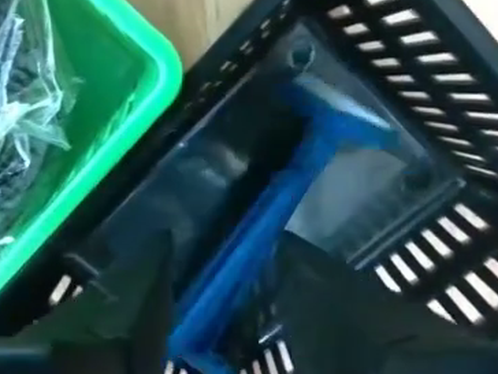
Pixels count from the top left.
Question: Sorting detections by x ascending, would the green basket near column 141, row 40 come after or before an object sitting exactly at the image centre?
A) before B) after
Answer: A

Question: Which way should the camera pan to bring the green basket near column 141, row 40 to the middle of the frame: left or right?
A) right B) left
Answer: B

Question: Hooking the black basket near column 454, row 110 and towing it leftward across the picture would take it which way, away from the centre or toward the centre?
A) toward the centre B) away from the centre
Answer: A

